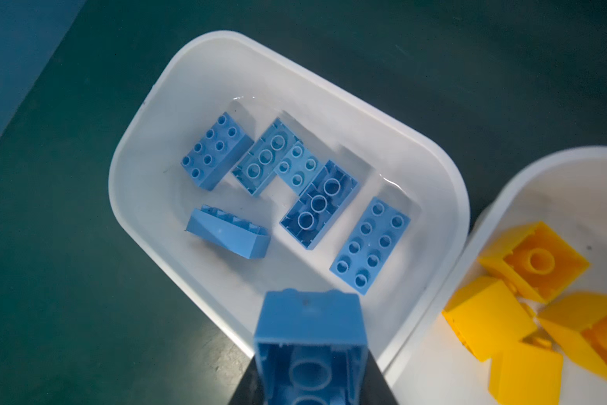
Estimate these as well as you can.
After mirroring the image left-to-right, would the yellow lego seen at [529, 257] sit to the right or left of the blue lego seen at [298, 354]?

left

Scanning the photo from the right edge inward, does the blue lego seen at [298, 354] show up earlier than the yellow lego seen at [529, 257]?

no

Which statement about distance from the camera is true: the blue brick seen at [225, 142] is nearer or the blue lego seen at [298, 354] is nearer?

the blue lego is nearer

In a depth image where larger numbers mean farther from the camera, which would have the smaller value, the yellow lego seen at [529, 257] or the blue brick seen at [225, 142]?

the yellow lego

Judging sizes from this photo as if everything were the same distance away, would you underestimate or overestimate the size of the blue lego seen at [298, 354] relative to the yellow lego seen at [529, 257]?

overestimate

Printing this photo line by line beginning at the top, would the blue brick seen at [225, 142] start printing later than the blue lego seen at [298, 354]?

no

